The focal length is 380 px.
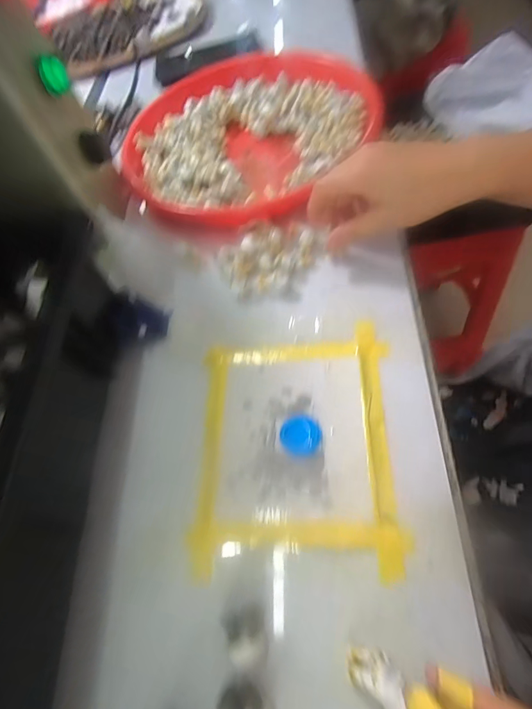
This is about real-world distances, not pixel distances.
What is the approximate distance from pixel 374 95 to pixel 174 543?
1.624ft

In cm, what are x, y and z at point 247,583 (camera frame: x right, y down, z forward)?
(-1.2, 14.3, 23.7)

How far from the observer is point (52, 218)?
34.2 cm

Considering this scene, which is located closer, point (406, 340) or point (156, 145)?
point (406, 340)

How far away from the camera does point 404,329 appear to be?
12.22 inches

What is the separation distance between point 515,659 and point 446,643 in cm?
17.1

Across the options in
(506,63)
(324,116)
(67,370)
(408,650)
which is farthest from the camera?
(506,63)

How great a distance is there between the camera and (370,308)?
0.326 meters

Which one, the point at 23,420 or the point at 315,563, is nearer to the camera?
the point at 315,563

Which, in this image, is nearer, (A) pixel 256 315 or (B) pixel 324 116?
(A) pixel 256 315

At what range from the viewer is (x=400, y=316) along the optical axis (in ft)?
1.038

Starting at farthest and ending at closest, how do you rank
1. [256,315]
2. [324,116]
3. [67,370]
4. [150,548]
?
[324,116] > [256,315] > [67,370] > [150,548]

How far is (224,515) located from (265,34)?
43.80 inches

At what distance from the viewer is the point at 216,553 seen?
0.819 ft

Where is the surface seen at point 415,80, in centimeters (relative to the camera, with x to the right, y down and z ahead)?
(43.2, -79.5, 110.2)

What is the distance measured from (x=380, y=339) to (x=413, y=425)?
7.4 centimetres

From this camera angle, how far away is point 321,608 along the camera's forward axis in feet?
0.738

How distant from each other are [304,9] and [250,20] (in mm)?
127

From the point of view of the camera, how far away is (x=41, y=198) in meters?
0.336

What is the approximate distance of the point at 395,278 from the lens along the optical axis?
33.6 cm

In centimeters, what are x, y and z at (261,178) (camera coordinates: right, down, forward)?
(-0.5, -20.8, 44.9)

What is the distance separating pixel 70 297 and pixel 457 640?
34.6 centimetres

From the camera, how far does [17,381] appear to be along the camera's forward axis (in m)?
0.283
